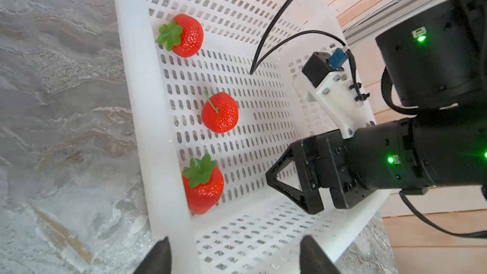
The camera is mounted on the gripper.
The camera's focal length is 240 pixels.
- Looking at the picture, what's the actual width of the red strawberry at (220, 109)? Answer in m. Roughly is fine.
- 0.04 m
